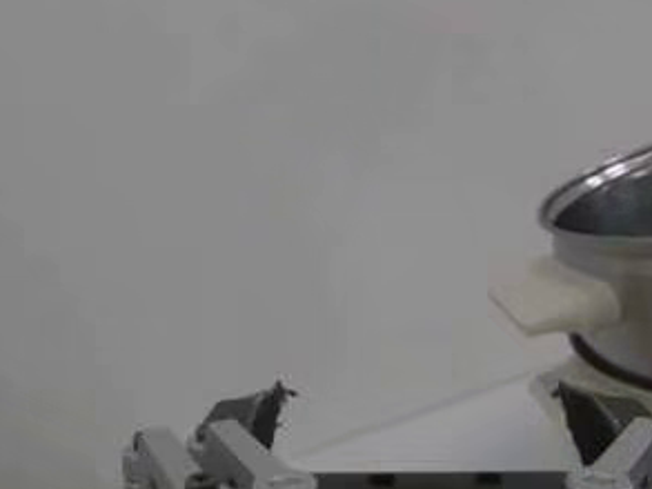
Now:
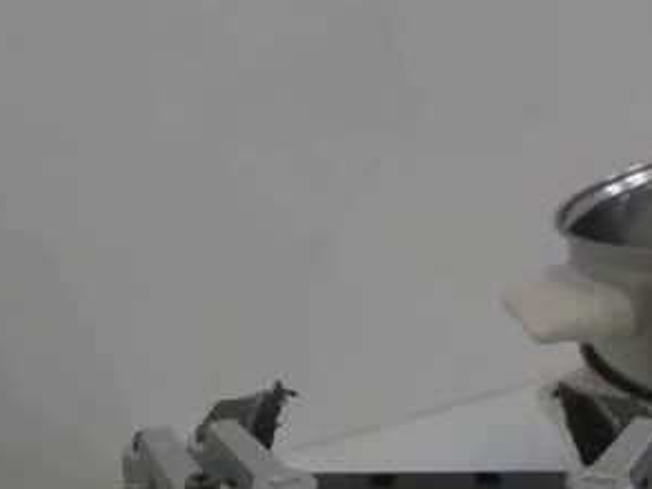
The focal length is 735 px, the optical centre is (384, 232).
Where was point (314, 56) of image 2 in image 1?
[294, 65]
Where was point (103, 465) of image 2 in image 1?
[104, 482]
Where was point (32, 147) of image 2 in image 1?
[17, 169]
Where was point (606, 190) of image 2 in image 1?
[587, 182]
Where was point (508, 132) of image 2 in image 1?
[489, 130]
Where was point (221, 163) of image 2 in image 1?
[207, 175]
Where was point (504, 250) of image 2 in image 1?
[491, 246]
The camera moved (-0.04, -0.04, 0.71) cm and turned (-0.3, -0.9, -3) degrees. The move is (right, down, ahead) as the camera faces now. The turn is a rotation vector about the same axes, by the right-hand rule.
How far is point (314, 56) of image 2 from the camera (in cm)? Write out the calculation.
Match in image 1: (294, 65)
Lens distortion: small
Corrected for the turn = (294, 65) rotated by (0.3, 0.9, 3) degrees = (315, 57)
Disparity in x = 315 - 314 = 1 px, too small to triangulate
Depth ≈ 64.8 cm
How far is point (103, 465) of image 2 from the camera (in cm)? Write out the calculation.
Match in image 1: (104, 482)
Lens distortion: small
Corrected for the turn = (104, 482) rotated by (0.3, 0.9, 3) degrees = (105, 462)
Disparity in y = 462 - 465 = -3 px, too small to triangulate
Depth ≈ 69.7 cm
